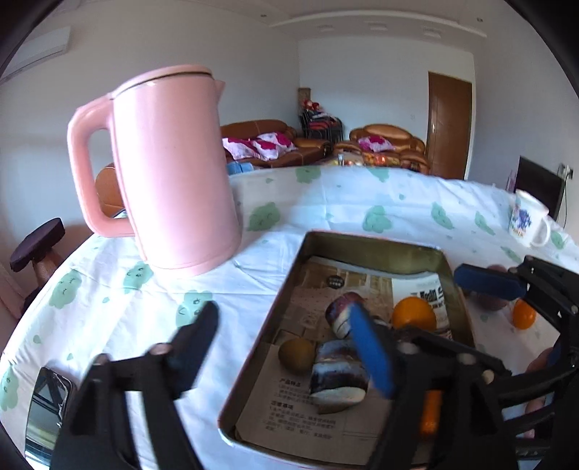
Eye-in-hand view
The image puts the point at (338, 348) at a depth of 121 millimeters.
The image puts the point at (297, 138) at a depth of 3385 millimeters.
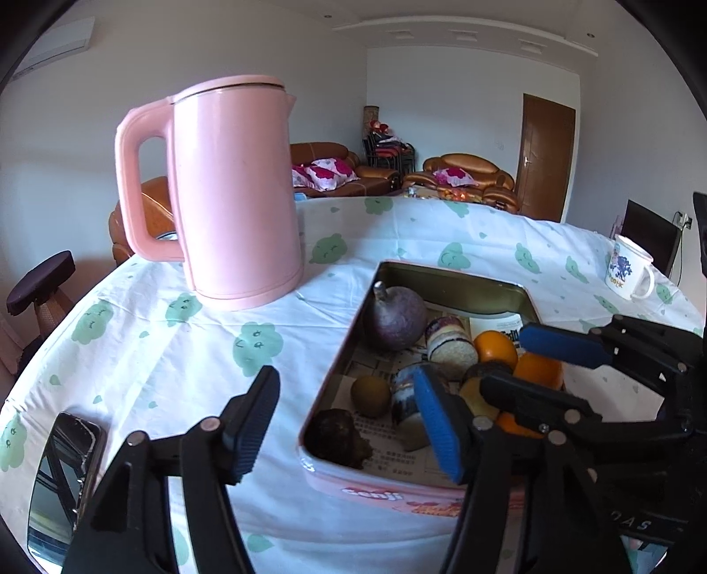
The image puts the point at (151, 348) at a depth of 208 millimeters.
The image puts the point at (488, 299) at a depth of 243 millimeters.
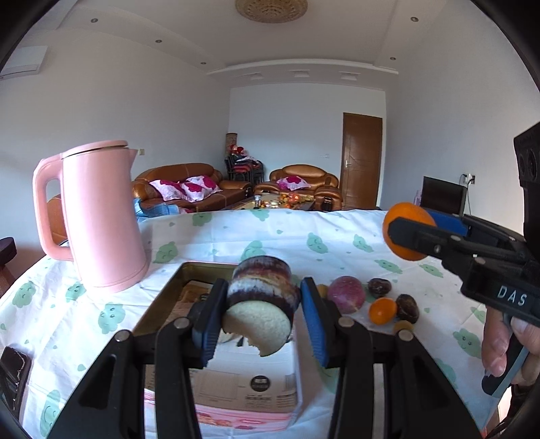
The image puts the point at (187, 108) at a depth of 3039 millimeters.
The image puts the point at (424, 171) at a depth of 2011 millimeters.
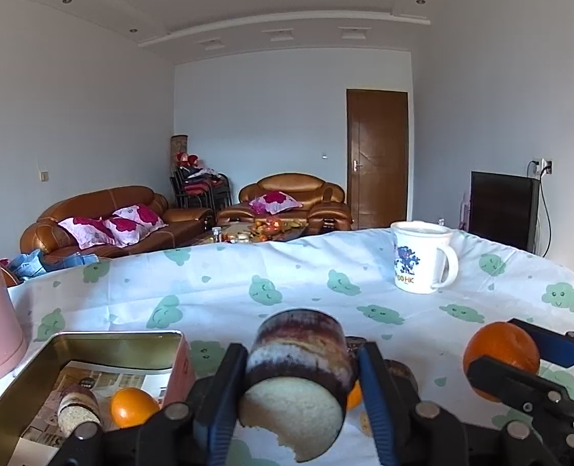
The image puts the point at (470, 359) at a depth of 131 millimeters.
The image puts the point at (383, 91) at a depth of 4080 millimeters.
